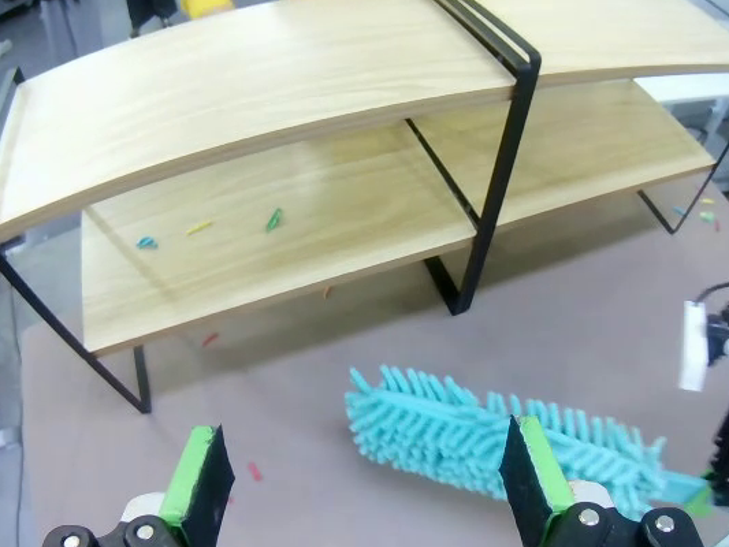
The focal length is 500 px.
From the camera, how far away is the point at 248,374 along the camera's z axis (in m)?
0.574

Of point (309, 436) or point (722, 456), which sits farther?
point (309, 436)

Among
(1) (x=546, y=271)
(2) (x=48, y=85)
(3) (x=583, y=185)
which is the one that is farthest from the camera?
(1) (x=546, y=271)

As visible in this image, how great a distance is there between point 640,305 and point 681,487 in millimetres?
357

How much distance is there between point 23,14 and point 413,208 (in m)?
4.817

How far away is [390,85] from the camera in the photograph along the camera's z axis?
33.2cm

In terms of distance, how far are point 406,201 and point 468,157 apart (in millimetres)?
102

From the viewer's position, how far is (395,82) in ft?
1.093

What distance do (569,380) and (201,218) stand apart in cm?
47.1

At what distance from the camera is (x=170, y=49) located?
14.65 inches

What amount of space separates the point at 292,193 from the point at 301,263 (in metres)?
0.095

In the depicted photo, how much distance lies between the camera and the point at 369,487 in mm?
501

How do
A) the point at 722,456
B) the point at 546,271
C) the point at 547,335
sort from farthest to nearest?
the point at 546,271 > the point at 547,335 > the point at 722,456

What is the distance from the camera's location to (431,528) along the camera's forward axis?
0.475 meters

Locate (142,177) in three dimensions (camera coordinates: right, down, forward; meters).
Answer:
(-0.140, -0.063, 0.291)

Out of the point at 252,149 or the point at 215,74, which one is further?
the point at 215,74

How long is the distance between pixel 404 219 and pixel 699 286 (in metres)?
0.503

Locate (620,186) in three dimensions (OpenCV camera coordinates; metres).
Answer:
(0.303, -0.106, 0.531)

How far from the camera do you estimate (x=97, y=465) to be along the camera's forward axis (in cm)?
50.3

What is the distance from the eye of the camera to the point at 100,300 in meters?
0.446

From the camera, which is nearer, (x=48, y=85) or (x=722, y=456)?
(x=722, y=456)

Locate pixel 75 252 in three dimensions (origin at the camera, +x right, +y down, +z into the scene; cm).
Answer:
(-110.6, -9.4, 168.6)

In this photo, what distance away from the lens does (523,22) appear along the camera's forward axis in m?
0.397
